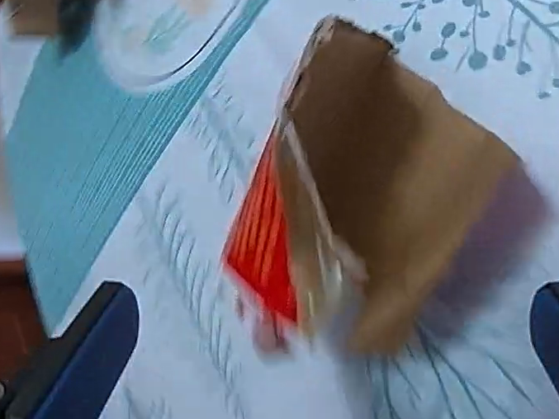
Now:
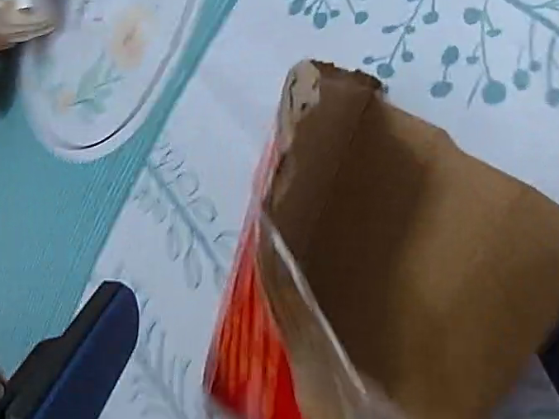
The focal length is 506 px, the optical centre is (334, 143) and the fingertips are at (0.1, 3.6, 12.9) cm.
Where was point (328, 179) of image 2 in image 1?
[340, 103]
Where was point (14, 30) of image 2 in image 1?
out of view
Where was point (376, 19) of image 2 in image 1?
out of view
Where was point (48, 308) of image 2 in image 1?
[88, 226]
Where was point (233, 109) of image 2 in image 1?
[279, 56]
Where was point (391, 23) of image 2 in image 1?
[408, 0]
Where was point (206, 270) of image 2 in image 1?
[238, 188]
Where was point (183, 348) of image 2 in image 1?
[207, 255]
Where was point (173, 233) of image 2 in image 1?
[215, 156]
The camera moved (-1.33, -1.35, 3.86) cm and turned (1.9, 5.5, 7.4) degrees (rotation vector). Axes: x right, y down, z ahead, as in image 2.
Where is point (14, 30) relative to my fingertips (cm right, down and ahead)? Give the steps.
Same point in image 1: out of view, so can't triangulate
Depth ≈ 24.7 cm
Right of the camera ≈ -18.6 cm
Down from the camera ≈ -6.6 cm
Offset = (right, down, depth) − fingertips = (-18.6, -6.6, 24.7) − (0.1, 3.6, 12.9) = (-18.7, -10.2, 11.8) cm
Between the fingers? no
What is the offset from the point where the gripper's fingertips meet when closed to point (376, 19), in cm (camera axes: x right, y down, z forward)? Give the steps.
Same point in image 1: out of view, so can't triangulate
Depth ≈ 14.6 cm
Right of the camera ≈ 1.3 cm
Down from the camera ≈ -3.7 cm
Offset = (right, down, depth) − fingertips = (1.3, -3.7, 14.6) − (0.1, 3.6, 12.9) = (1.2, -7.3, 1.7) cm
Between the fingers? no
